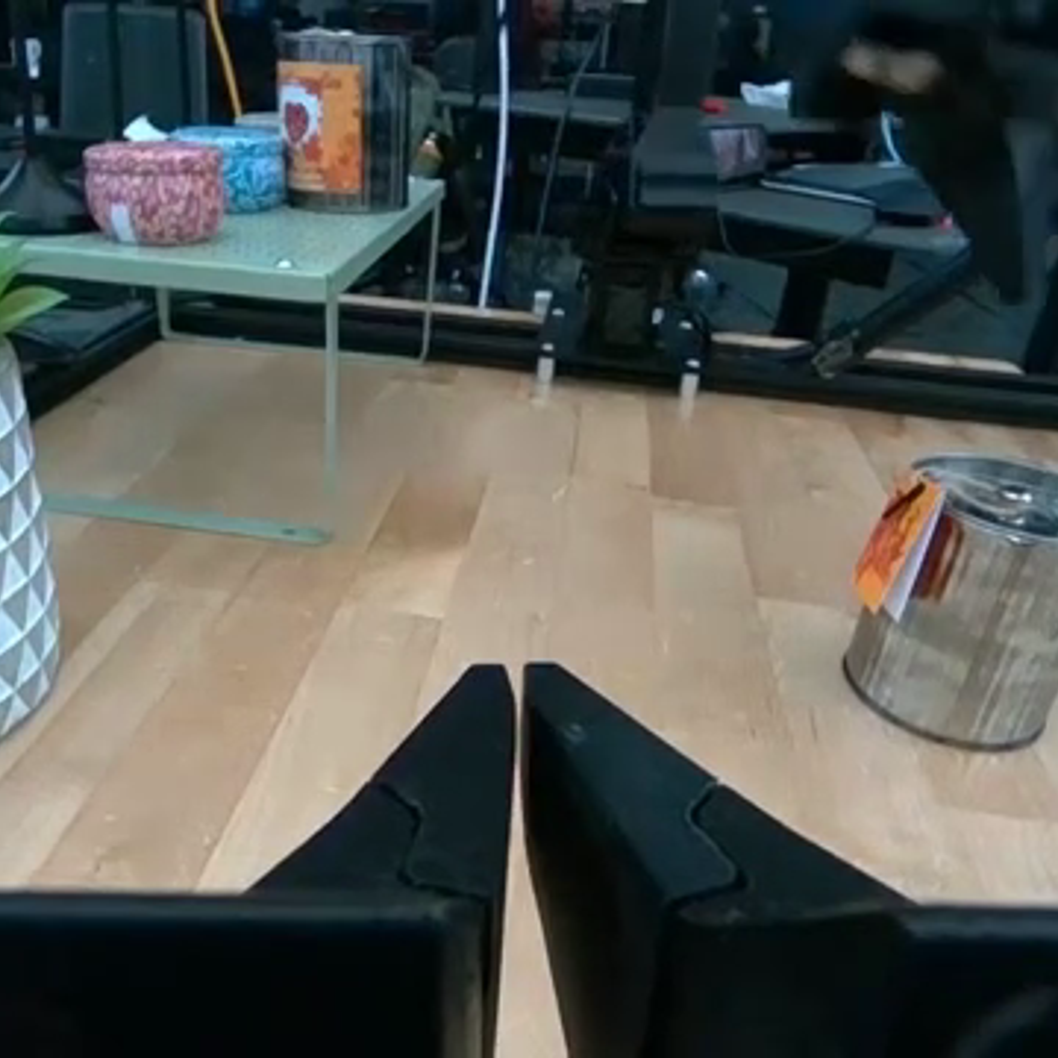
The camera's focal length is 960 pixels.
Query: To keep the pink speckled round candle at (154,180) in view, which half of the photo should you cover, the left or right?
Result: Right
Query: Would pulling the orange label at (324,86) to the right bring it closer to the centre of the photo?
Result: Yes
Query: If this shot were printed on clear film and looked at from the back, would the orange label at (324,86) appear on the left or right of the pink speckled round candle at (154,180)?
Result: Left
